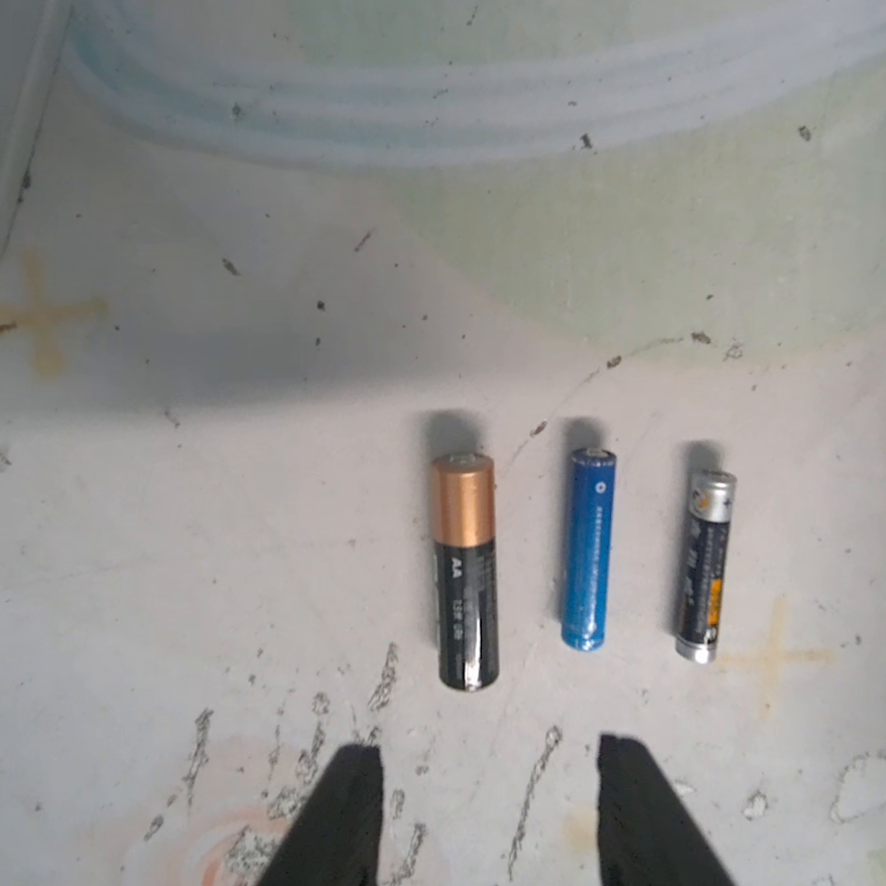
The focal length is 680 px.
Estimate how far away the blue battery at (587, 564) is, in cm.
15.2
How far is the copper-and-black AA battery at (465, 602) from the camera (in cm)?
14.4
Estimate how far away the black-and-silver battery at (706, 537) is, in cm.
15.4
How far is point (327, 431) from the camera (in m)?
0.151
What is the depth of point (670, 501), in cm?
16.3
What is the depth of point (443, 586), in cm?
14.9
